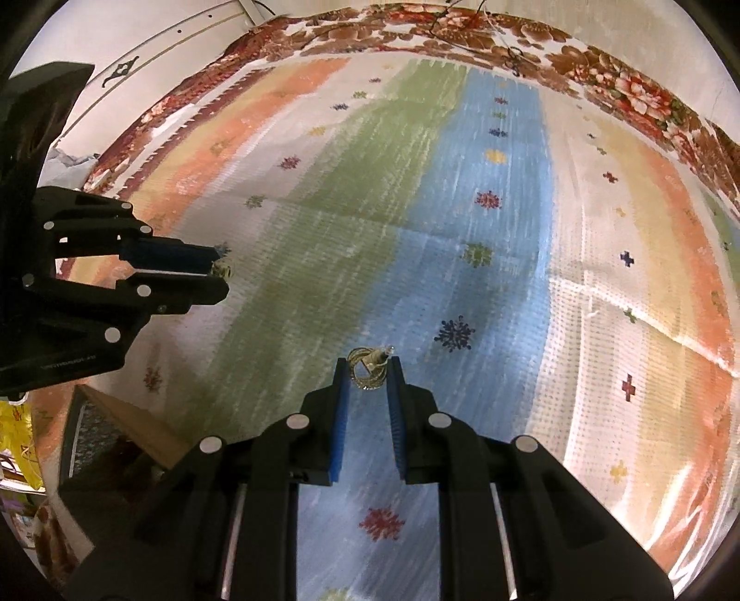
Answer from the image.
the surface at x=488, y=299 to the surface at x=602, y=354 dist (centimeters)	10
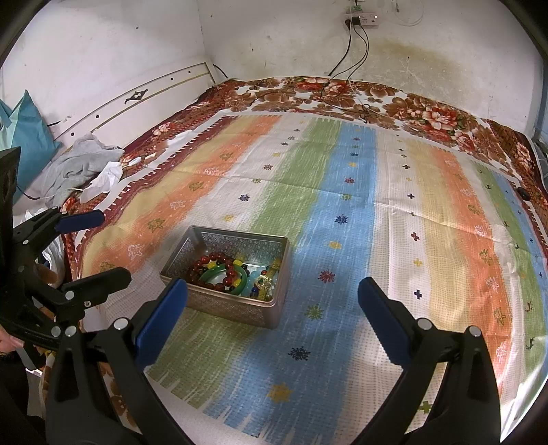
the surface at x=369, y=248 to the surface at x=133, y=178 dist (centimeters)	63
